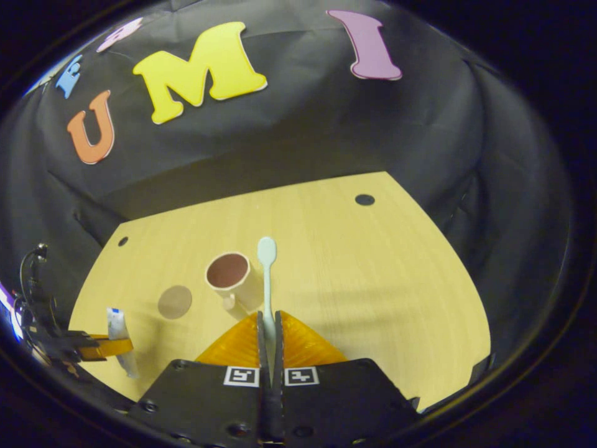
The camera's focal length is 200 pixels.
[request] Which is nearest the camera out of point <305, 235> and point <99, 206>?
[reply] Point <305, 235>.
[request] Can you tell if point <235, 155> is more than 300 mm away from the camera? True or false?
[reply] True.
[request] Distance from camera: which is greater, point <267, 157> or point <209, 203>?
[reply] Point <209, 203>.
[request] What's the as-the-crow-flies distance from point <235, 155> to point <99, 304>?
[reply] Roughly 672 mm.
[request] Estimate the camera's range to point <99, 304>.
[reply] Roughly 340 mm.
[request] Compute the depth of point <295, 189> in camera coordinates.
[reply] Roughly 626 mm.
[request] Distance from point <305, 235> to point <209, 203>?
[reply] Roughly 392 mm.
